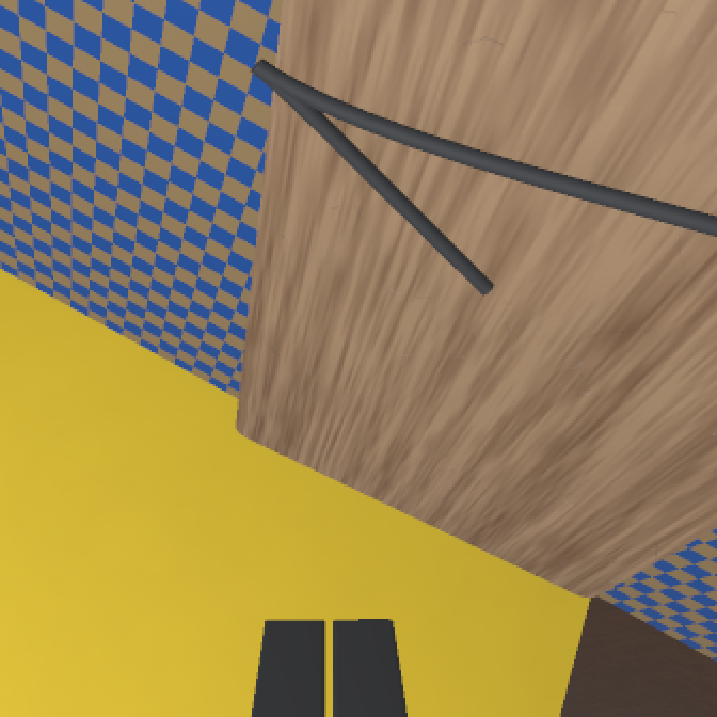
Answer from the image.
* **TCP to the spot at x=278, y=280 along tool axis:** 235 mm
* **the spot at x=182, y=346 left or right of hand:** left
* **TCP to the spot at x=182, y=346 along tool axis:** 291 mm
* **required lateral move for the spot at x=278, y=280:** left
